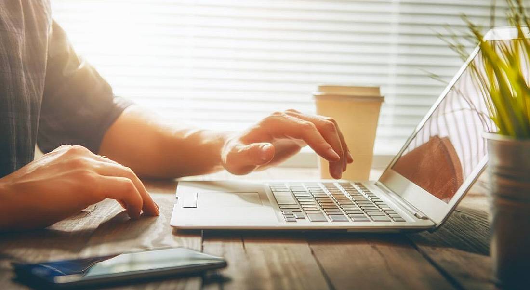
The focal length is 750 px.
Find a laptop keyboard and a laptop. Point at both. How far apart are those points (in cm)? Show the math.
Laptop keyboard: at (331, 202), depth ≈ 82.2 cm
Laptop: at (364, 201), depth ≈ 83.4 cm
Difference across the image ≈ 3.8 cm
Depth difference = 83.4 − 82.2 = 1.2 cm
Distance = √(difference across the image² + depth difference²) = √(3.8² + 1.2²) = 4.0 cm
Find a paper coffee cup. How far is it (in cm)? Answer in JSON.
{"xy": [351, 123], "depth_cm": 101.5}
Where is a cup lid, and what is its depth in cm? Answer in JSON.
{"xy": [349, 90], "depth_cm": 101.0}
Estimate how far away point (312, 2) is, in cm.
138.6
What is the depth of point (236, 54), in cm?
138.0
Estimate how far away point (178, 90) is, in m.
1.378
